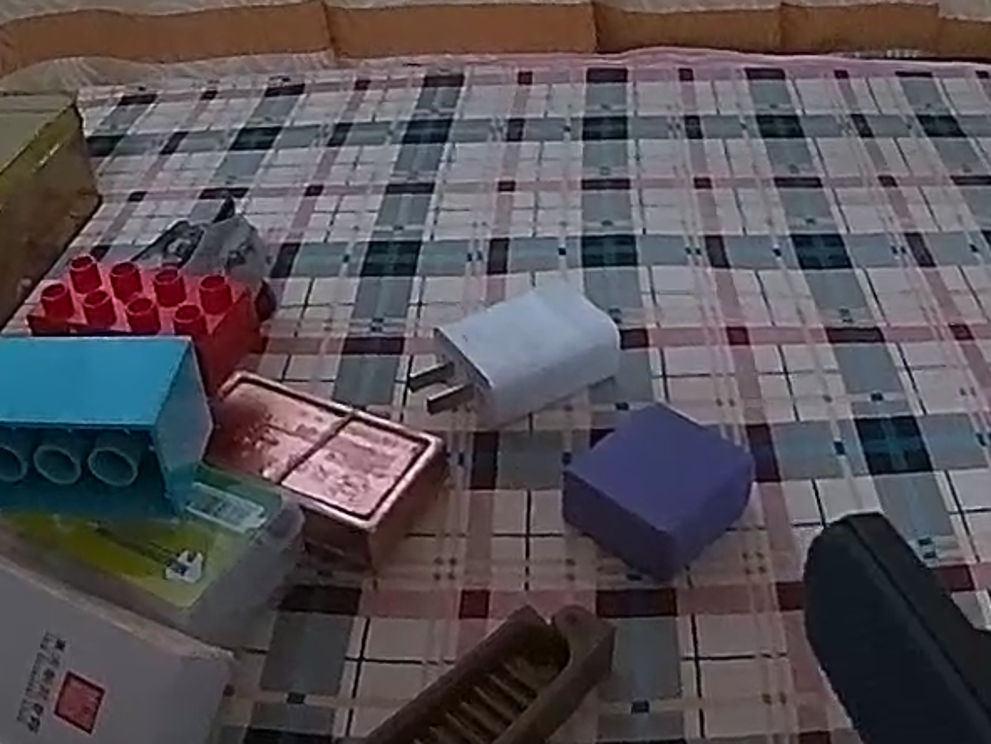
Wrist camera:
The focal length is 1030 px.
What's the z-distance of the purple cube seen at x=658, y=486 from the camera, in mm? around 254 mm
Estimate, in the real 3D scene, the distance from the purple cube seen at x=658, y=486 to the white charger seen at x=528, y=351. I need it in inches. around 2.6 in
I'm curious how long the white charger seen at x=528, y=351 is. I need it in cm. around 6.6 cm
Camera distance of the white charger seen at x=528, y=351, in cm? around 30.6 cm
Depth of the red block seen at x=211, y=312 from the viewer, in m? around 0.296 m
